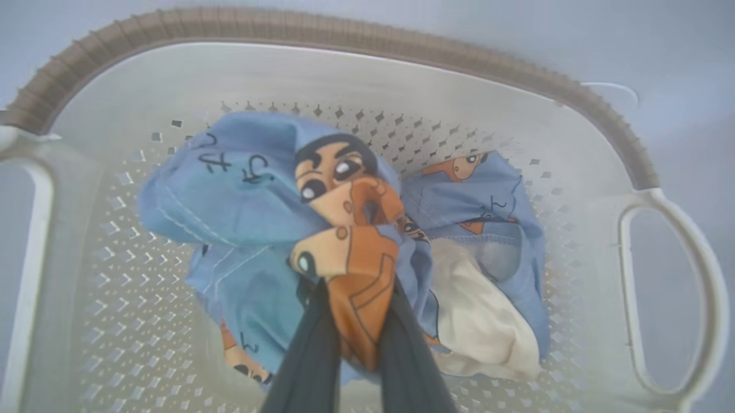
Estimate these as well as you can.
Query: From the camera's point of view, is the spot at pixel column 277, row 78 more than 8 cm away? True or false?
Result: true
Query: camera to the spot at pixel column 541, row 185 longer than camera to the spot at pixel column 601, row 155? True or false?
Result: true
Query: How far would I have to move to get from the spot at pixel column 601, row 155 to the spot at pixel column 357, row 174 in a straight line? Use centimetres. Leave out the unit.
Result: 15.9
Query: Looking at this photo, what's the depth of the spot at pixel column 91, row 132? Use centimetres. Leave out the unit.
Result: 10.9
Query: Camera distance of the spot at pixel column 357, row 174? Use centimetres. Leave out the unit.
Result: 8.6
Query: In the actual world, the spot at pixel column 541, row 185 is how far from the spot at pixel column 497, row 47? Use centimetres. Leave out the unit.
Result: 10.6
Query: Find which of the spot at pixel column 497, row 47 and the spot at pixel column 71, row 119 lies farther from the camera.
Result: spot at pixel column 497, row 47
